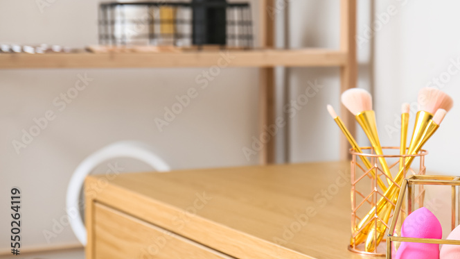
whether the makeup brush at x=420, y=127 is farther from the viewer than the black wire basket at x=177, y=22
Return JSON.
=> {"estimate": false}
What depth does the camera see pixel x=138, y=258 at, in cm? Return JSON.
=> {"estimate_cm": 138.1}
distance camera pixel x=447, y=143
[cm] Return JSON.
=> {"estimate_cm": 165.1}
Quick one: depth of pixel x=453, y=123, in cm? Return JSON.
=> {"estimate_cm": 162.9}
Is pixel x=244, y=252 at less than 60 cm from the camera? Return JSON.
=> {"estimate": false}
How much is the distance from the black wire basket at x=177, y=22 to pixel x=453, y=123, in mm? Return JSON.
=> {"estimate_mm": 529}
